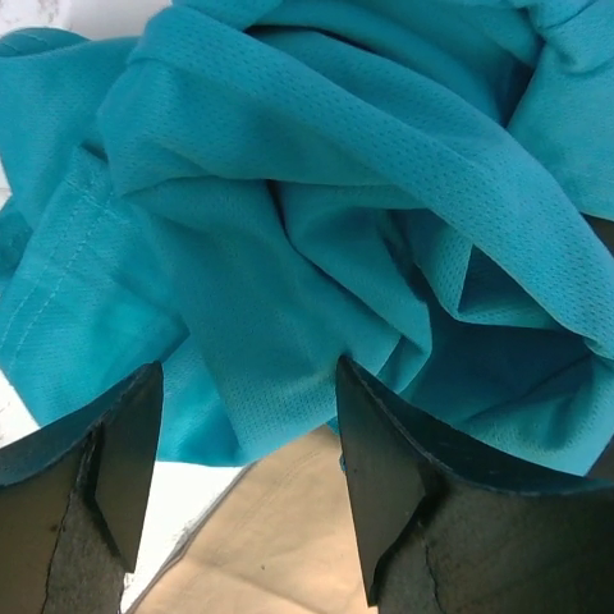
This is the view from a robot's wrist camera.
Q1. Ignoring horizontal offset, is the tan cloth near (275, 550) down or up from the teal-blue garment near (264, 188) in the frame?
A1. down

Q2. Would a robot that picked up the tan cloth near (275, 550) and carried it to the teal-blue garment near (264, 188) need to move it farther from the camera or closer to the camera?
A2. closer

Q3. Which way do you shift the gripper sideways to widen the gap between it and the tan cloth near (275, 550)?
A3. left

